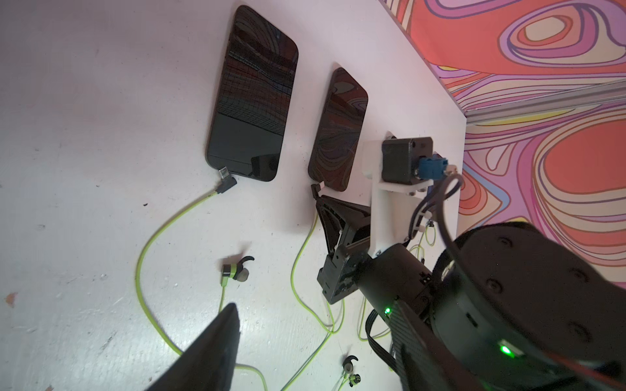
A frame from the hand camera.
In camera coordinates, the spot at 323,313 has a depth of 30.0 centimeters.
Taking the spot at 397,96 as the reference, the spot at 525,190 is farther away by 19.2 centimeters.
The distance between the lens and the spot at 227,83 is 19.8 centimeters.
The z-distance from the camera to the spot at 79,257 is 14.7 centimeters.
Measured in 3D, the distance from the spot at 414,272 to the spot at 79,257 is 24.6 centimeters.
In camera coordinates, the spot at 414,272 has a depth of 18.3 centimeters.
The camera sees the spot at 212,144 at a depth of 19.3 centimeters.
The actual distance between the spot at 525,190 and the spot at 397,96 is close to 49.3 centimeters.
